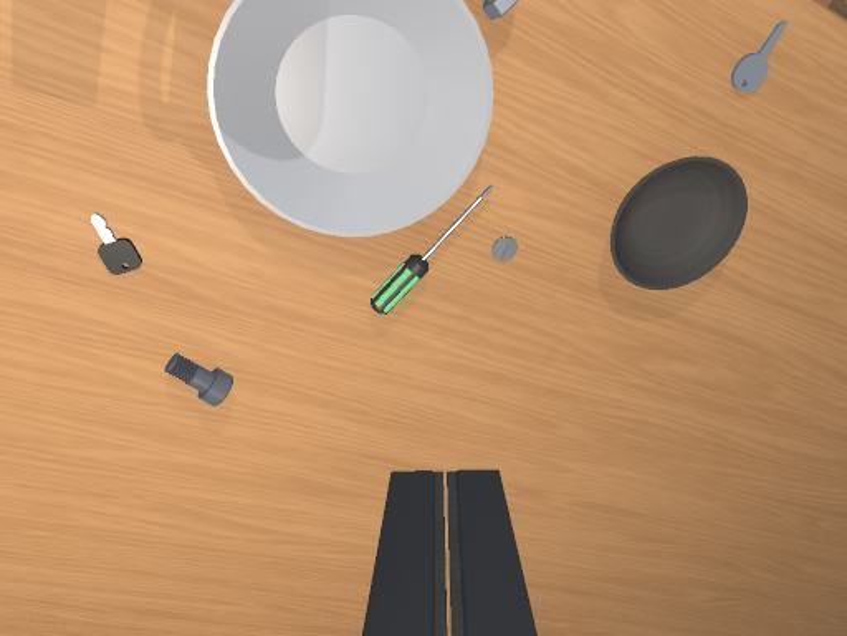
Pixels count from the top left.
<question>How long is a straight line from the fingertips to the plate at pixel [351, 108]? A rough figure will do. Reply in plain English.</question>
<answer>Something like 298 mm.</answer>
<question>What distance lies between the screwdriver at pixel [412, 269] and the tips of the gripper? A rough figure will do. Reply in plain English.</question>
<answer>It's 306 mm.</answer>
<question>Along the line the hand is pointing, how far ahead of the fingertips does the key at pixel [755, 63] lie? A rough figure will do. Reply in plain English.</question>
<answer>About 331 mm, forward only.</answer>
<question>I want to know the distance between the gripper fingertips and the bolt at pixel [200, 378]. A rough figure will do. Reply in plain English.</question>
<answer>I'd put it at 350 mm.</answer>
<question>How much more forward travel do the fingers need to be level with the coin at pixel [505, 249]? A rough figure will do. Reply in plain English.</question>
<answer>326 mm ahead.</answer>
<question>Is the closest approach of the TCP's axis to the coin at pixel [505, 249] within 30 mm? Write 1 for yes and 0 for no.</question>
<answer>0</answer>
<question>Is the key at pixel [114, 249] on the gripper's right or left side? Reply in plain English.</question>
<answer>left</answer>
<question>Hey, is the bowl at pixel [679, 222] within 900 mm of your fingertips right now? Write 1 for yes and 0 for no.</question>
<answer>1</answer>
